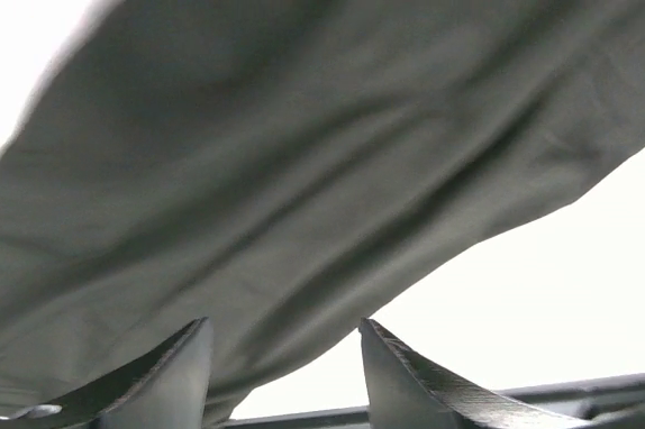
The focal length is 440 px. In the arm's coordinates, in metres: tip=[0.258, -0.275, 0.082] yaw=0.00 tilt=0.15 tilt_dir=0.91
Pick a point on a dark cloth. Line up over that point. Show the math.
Dark cloth: pixel (264, 169)
Spot straight below the gripper: (272, 224)
Gap right in the picture ~ -0.002 m
Gap up in the picture ~ 0.027 m
Picture right, in the arm's axes = (cos(yaw), sin(yaw)) = (cos(0.00), sin(0.00)) = (1.000, 0.000)
Picture up, in the arm's axes = (-sin(yaw), cos(yaw)) = (0.000, 1.000)
Move = gap right * picture right + gap up * picture up = -0.002 * (1.000, 0.000) + 0.027 * (0.000, 1.000) = (-0.002, 0.027) m
New position = tip + move = (0.258, -0.275) + (-0.002, 0.027) = (0.256, -0.248) m
Length of the move = sqrt((-0.002)**2 + 0.027**2) = 0.027 m
Lined up before the move (within 0.02 m)? 0.027 >= 0.02, so no
